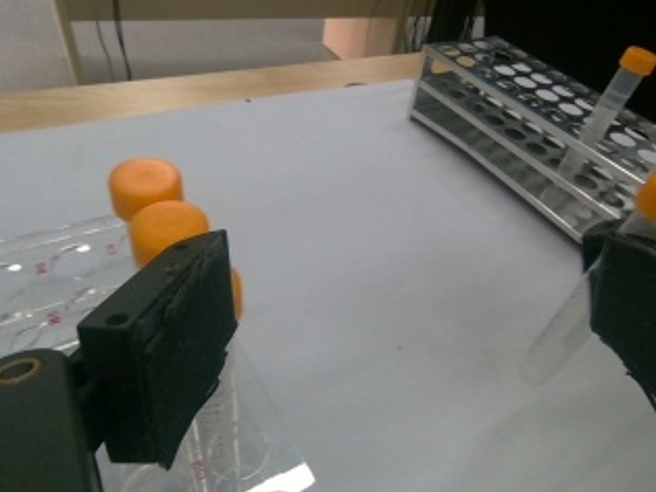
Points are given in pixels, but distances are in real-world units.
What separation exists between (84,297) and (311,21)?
266.6 cm

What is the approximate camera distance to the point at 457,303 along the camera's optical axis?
0.922ft

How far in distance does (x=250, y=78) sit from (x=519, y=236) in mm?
334

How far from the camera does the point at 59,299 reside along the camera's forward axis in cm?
17.0

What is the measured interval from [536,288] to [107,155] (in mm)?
321

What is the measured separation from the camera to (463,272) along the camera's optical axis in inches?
11.88

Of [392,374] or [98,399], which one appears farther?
[392,374]

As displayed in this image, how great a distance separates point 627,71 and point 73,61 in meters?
1.566

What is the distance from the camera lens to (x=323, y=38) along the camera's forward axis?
2336 millimetres

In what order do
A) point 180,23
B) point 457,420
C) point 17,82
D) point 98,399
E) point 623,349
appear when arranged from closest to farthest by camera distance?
point 98,399
point 623,349
point 457,420
point 17,82
point 180,23

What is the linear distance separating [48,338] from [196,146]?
0.235 meters

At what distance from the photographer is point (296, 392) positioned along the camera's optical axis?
0.227 metres

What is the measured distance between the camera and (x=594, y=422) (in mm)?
231

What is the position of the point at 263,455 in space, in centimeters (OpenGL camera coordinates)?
(-2.8, -9.3, -20.4)

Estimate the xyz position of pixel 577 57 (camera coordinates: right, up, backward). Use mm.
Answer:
(620, 468, -1069)

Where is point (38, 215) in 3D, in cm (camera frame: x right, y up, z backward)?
(-17.8, 1.9, -29.4)

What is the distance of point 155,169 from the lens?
146 millimetres

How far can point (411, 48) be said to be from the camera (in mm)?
1750

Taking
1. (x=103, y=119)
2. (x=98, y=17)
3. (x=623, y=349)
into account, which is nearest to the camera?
(x=623, y=349)

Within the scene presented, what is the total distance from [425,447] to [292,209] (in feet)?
0.596

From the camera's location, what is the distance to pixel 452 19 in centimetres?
139.2

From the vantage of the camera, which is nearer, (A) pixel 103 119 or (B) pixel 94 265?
(B) pixel 94 265
